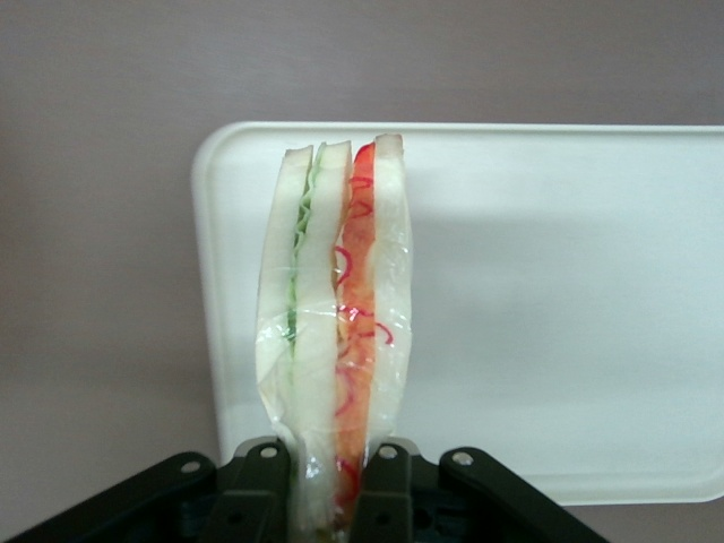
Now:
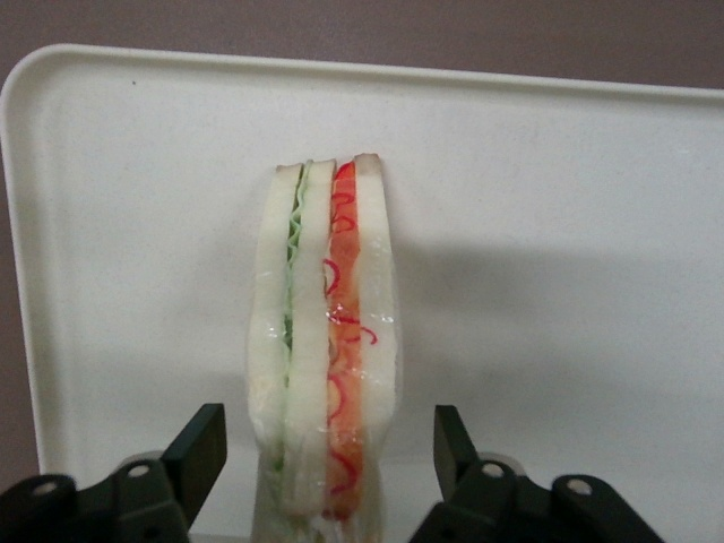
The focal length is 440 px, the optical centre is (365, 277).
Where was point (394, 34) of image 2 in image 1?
[485, 97]
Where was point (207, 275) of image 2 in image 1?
hidden
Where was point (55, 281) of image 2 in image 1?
[228, 296]
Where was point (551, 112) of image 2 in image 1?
[599, 147]
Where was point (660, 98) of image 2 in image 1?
[676, 133]
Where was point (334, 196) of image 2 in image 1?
moved
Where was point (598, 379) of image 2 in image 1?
[634, 336]
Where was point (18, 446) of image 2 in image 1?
[197, 423]
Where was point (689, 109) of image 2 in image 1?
[697, 138]
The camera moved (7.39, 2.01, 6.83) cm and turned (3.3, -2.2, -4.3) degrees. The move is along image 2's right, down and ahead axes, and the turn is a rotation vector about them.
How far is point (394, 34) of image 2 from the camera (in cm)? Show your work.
Match in image 1: (485, 97)
Lens distortion: small
Without the rotation = (485, 97) rotated by (-3.3, 2.2, 4.3) degrees = (513, 134)
Shift in x = 513 − 394 = 119 px
Pixels from centre = 513 − 365 = 148 px
Depth = (focal length × move right − pixels from centre × move ahead) ÷ shift = (440 × 7.39 − 148 × 6.83) ÷ 119 = (3251.6 − 1010.84) ÷ 119 = 2240.76 ÷ 119 = 18.8 cm
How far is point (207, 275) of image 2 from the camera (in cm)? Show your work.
Match in image 1: hidden, so can't triangulate
Estimated depth ≈ 21.0 cm
